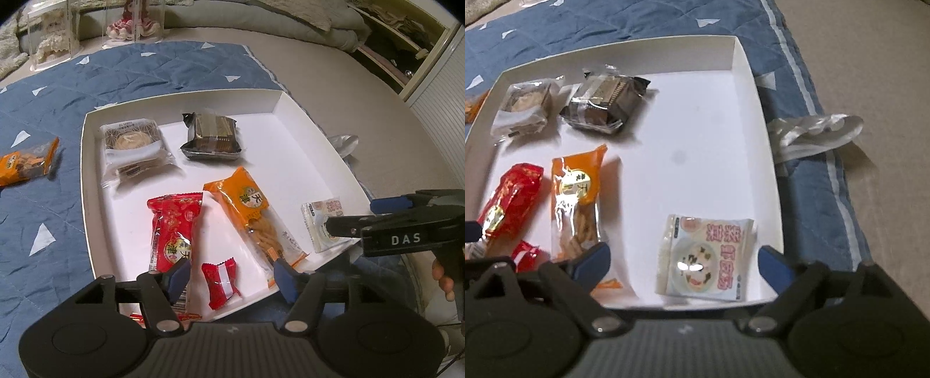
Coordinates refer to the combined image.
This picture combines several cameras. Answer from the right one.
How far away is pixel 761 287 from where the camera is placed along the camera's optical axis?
19.2 centimetres

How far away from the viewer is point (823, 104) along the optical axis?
0.298 meters

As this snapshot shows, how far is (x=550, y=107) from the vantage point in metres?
0.272

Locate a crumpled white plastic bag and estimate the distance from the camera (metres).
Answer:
(813, 134), 0.235 metres

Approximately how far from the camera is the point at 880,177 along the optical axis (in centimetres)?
25.4

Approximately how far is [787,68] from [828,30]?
0.192m

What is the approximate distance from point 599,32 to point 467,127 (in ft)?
0.866

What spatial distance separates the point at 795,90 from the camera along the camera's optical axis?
11.54 inches

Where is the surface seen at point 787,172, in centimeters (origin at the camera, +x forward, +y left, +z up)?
(23.4, -8.3, 1.5)

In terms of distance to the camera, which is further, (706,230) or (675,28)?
(675,28)

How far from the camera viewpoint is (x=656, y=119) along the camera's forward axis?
269 mm

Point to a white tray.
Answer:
[767,145]

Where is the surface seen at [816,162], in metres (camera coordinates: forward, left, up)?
(0.239, -0.117, 0.026)

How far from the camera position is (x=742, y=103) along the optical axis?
0.264m

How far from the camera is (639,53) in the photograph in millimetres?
278

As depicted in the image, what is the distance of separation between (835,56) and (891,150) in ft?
0.599

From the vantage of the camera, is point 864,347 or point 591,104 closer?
point 864,347

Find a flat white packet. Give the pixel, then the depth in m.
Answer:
(707,259), 0.195 m

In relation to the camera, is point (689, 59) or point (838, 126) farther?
point (689, 59)

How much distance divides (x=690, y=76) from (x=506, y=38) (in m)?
0.451
